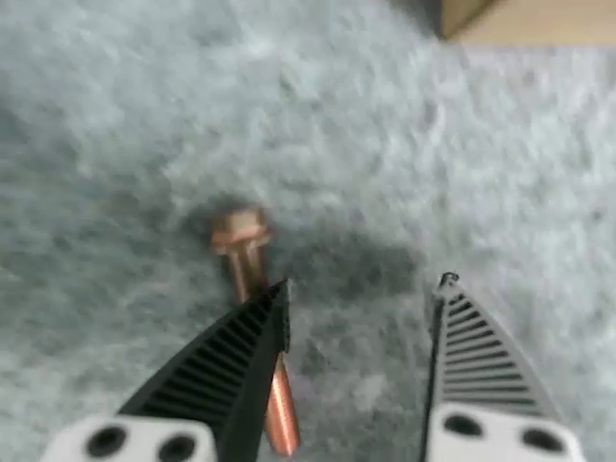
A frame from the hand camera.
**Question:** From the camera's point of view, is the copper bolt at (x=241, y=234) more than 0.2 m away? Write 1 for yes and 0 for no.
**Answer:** 0

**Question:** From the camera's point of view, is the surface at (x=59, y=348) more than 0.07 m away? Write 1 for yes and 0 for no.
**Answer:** 1

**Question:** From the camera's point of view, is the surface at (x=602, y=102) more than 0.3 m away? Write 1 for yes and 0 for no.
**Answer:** 0

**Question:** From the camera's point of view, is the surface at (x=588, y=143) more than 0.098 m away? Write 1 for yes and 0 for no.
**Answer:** 1

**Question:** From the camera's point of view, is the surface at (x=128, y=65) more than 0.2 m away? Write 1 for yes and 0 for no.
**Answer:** 0

